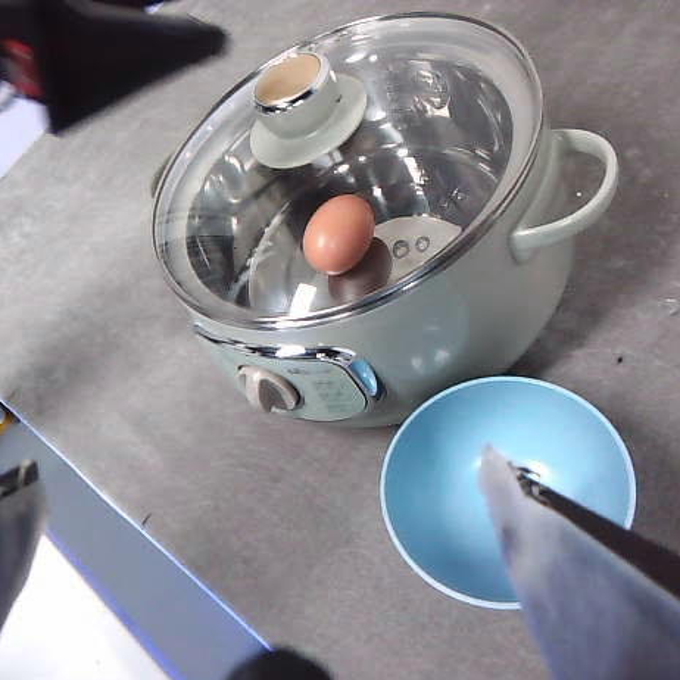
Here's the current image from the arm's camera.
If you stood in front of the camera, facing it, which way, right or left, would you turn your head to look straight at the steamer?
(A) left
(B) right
A
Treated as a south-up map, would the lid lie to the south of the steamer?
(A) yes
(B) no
A
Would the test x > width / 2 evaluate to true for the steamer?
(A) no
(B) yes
B
